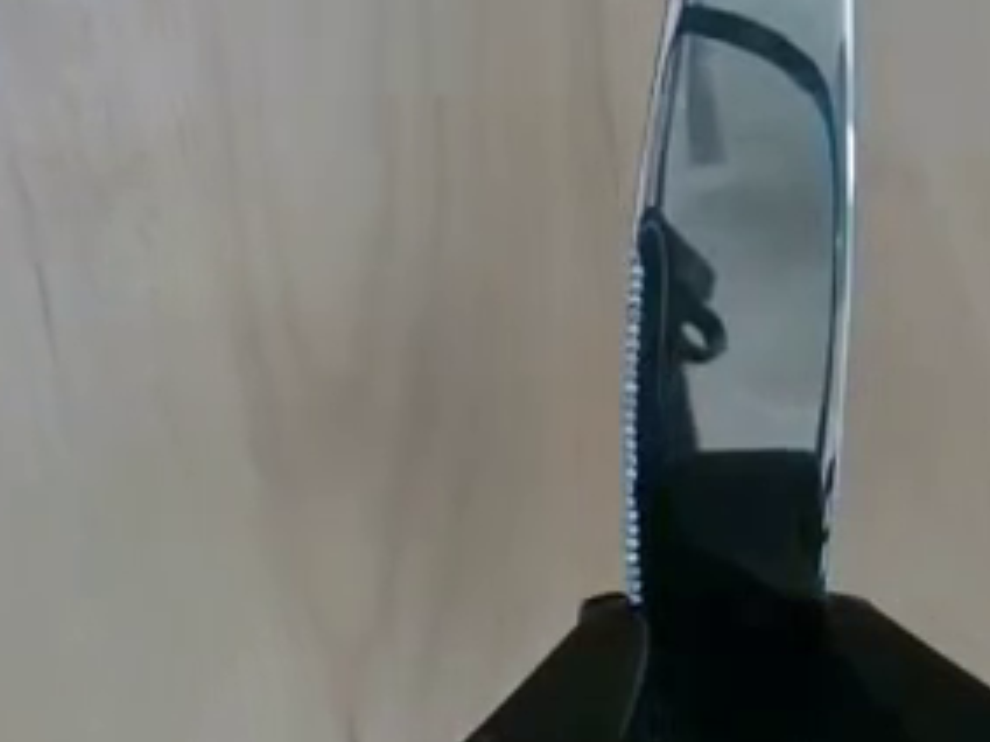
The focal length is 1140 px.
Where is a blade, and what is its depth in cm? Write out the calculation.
Pixel: (739, 306)
Opposite edges: (627, 372), (839, 387)
Size in the image = sqrt((839 - 627)**2 + (387 - 372)**2) = 213 px
Real size ~ 1.8 cm
Distance from the camera = focal length * real size / size in the image = 1140 * 1.8 / 213 = 9.6 cm
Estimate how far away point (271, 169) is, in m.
0.126
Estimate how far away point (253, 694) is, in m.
0.138
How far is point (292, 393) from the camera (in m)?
0.131
